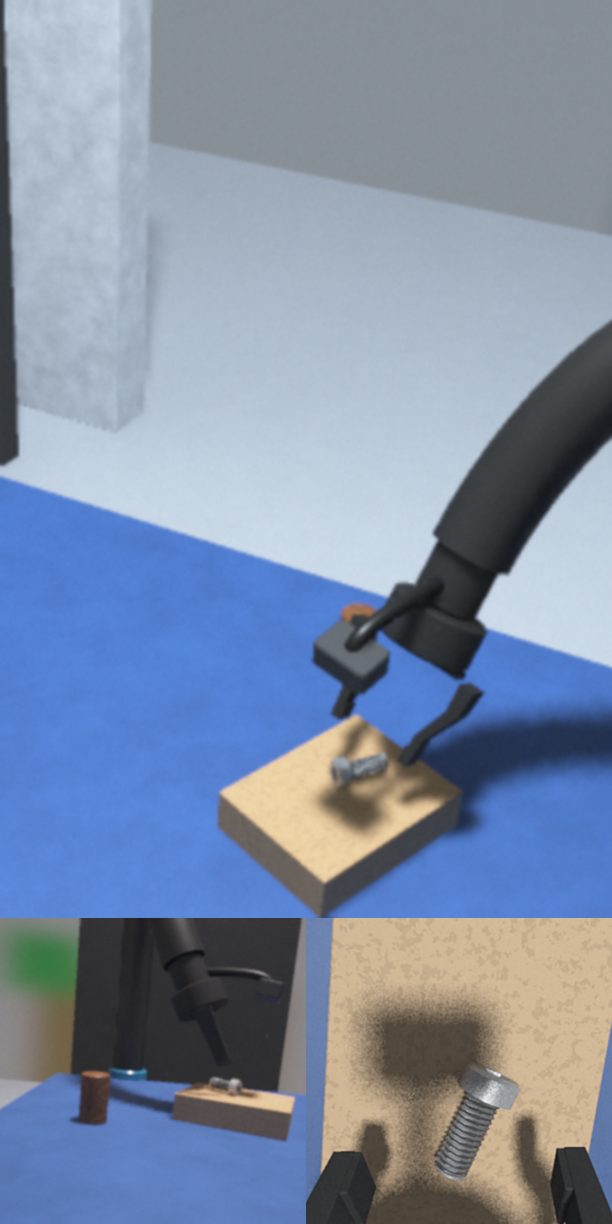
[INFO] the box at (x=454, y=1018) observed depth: 14.4 cm
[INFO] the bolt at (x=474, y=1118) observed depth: 13.2 cm
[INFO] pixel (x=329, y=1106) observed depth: 14.9 cm
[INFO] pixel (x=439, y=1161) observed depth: 13.8 cm
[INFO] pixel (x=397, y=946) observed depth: 13.8 cm
